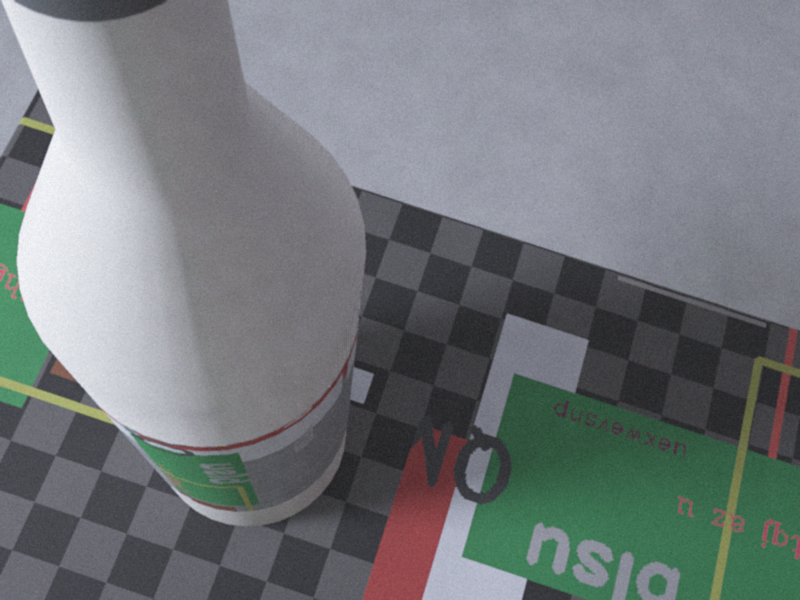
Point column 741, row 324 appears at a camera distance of 416mm.
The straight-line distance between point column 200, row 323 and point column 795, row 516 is 302mm.
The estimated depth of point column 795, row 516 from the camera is 387mm.
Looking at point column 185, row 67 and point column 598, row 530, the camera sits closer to point column 185, row 67.
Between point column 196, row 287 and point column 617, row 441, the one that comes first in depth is point column 196, row 287.
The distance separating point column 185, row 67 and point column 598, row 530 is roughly 301mm.
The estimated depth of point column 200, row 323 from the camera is 177mm.
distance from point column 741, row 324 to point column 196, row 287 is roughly 309mm
